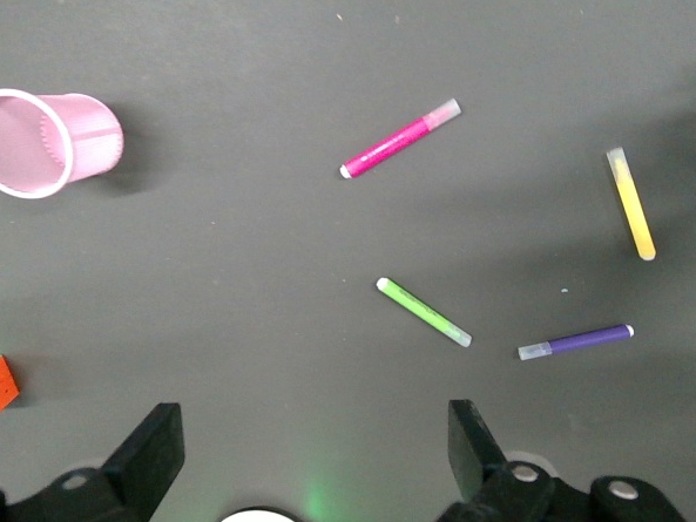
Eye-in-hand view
Q: Distance between point 59,218 and point 171,377 please
I need it in meters.
A: 0.229 meters.
Q: Point 509,249 vs point 573,429: is the first one nearer the camera? Yes or no?
A: Yes.
Q: What's the camera-distance offset of point 677,385 beyond point 559,144? I need it in meters.
A: 0.099 meters.
Q: Tell me how far into the scene point 59,218 sits, measured from the camera. I need it in meters.
A: 0.501 meters.
Q: does point 100,519 sit further than 0.04 meters away from the lens
Yes or no?
A: Yes.
Q: How far is it from point 100,519 over to point 573,429? I need it in meters.
A: 0.633 meters.
Q: Give me the depth of point 171,377. I need it in meters.
A: 0.571 meters.
Q: In three-dimensional space, how far apart are point 509,249 and point 677,385? I need it in meters.
A: 0.294 meters.
